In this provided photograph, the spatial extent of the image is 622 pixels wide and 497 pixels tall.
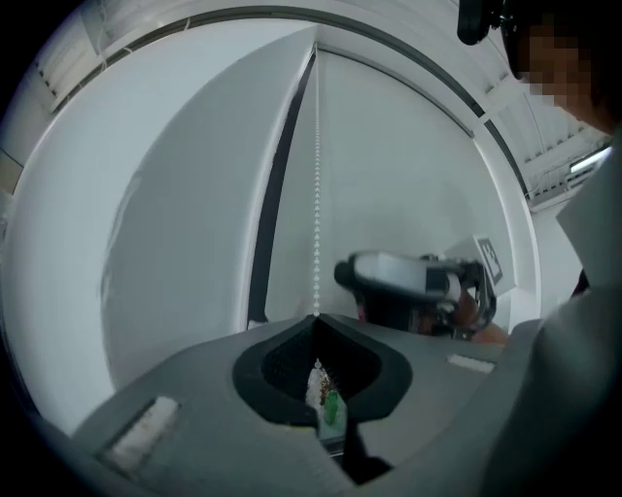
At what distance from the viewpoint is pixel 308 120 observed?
281mm

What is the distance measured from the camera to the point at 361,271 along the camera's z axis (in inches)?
4.04

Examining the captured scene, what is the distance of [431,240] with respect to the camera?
28.4 centimetres

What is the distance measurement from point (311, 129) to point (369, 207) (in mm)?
217

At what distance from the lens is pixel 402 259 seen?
0.332 ft

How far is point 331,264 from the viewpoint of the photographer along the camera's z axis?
22.8 centimetres

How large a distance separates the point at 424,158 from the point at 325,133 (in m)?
0.315

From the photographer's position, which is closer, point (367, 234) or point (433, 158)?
point (367, 234)

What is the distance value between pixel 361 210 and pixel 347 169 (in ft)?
0.302

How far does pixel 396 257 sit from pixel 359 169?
0.248 m

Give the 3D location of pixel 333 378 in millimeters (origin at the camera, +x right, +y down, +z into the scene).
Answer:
(15, 92, 81)

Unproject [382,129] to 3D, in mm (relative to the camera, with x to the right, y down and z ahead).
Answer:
(203, -340, 333)

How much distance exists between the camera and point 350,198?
0.850 feet

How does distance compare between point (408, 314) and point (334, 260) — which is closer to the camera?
point (408, 314)

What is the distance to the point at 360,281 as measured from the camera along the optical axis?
104 millimetres

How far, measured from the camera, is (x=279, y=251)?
212 mm

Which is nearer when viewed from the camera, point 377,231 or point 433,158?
point 377,231
